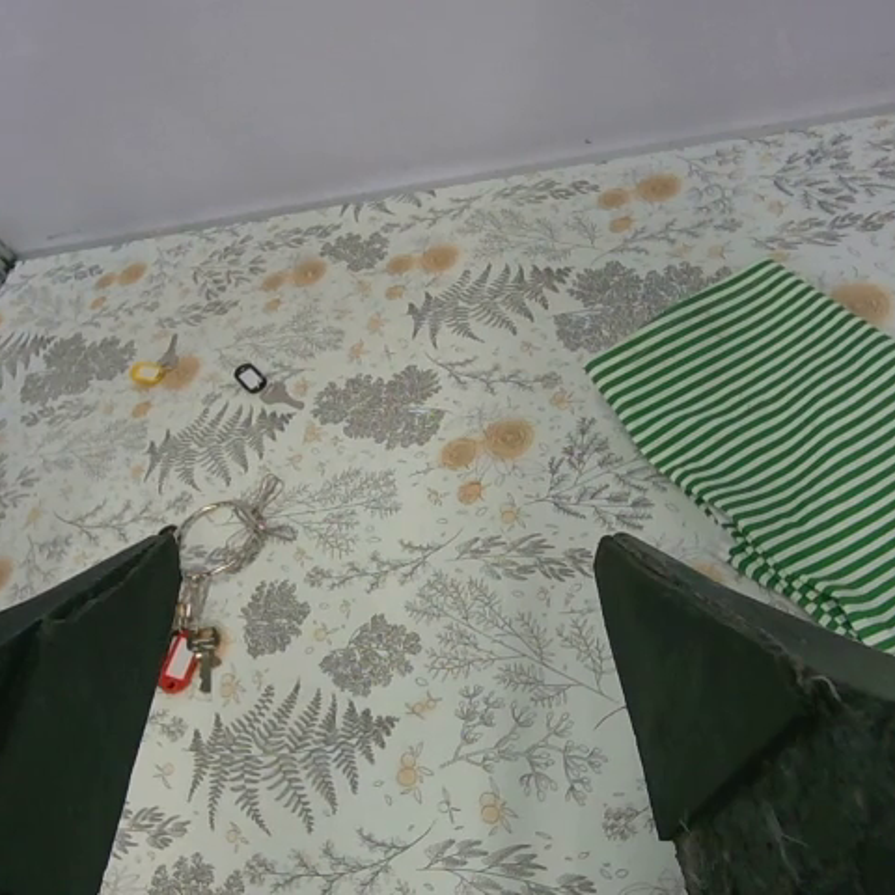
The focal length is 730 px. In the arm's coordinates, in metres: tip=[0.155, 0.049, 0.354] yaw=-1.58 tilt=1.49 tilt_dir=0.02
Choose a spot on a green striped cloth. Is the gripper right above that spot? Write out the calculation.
Green striped cloth: at (815, 437)
Spot straight below the gripper: (592, 814)
Gap right in the image ≈ 0.182 m
Gap up in the image ≈ 0.220 m
Image right, in the arm's axes = (cos(yaw), sin(yaw)) = (cos(-1.58), sin(-1.58)) = (-0.009, -1.000)
Image up, in the arm's axes = (-sin(yaw), cos(yaw)) = (1.000, -0.009)
Move = gap right × image right + gap up × image up = 0.182 × (-0.009, -1.000) + 0.220 × (1.000, -0.009) = (0.218, -0.184) m
New position = tip + move = (0.155, 0.049) + (0.218, -0.184) = (0.373, -0.135) m
Length of the move = √(0.218² + (-0.184)²) = 0.285 m
Lined up (within 0.02 m)? 0.285 ≥ 0.02, so no
